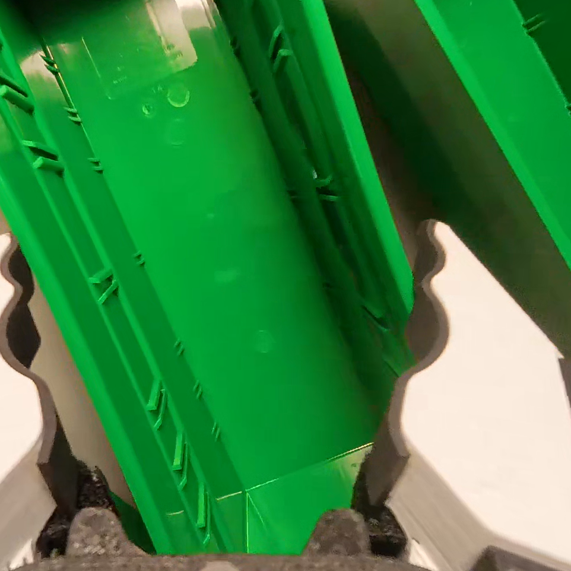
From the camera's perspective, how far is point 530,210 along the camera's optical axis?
6.57 inches

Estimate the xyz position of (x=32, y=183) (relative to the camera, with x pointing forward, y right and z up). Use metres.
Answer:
(0.124, -0.072, 0.029)

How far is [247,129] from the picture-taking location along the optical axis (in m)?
0.21

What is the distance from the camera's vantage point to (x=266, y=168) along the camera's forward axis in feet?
0.70

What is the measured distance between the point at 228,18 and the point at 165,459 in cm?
17.2

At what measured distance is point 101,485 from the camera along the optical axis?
0.847 ft

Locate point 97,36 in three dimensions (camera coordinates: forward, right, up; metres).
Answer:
(0.192, -0.082, 0.107)

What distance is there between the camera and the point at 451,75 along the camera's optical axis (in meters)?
0.16

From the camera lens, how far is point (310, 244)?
0.720 feet

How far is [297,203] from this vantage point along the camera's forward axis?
21.4 cm

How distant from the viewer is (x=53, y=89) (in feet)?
0.58

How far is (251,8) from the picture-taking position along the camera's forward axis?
0.518ft

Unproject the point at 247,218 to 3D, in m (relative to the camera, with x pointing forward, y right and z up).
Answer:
(0.216, -0.020, 0.031)
